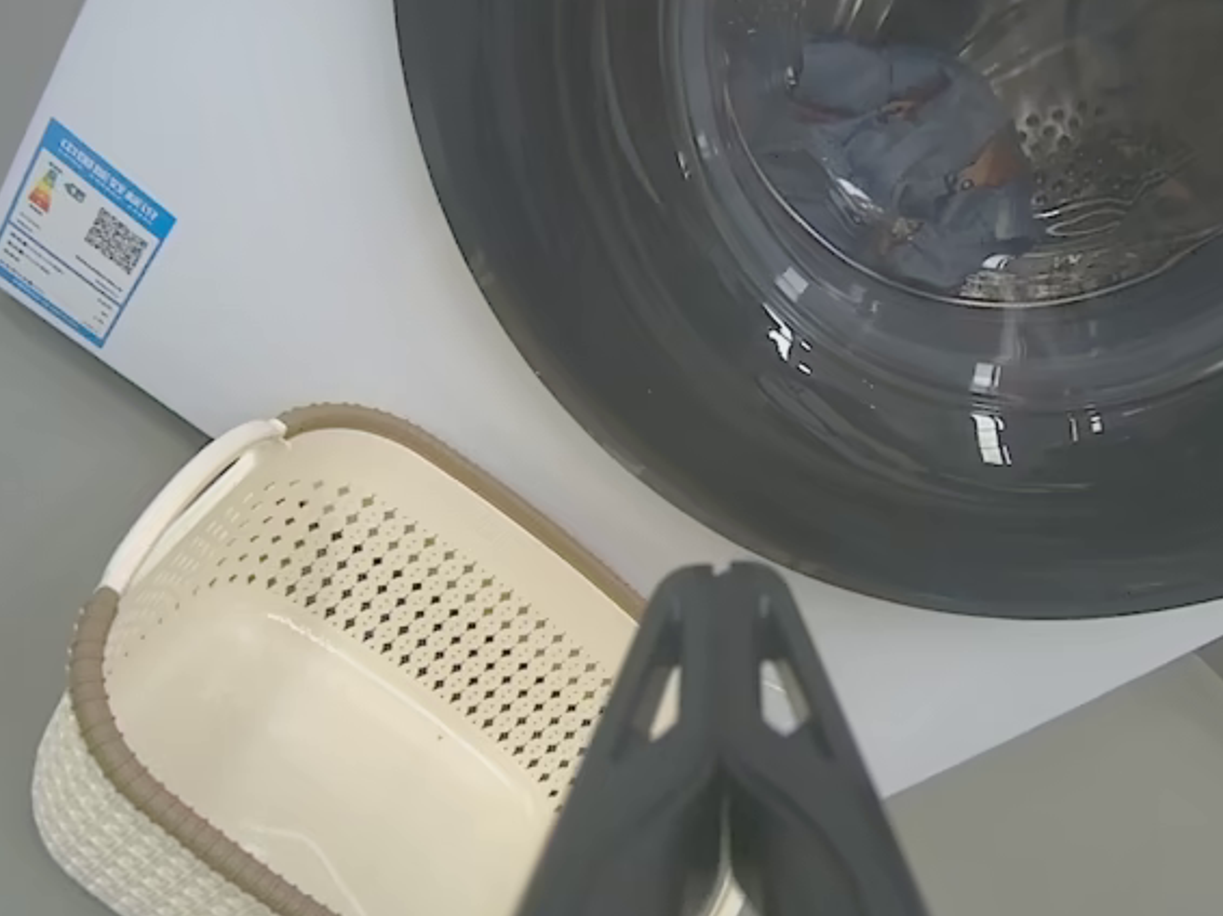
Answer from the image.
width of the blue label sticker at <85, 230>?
About 6.8 centimeters.
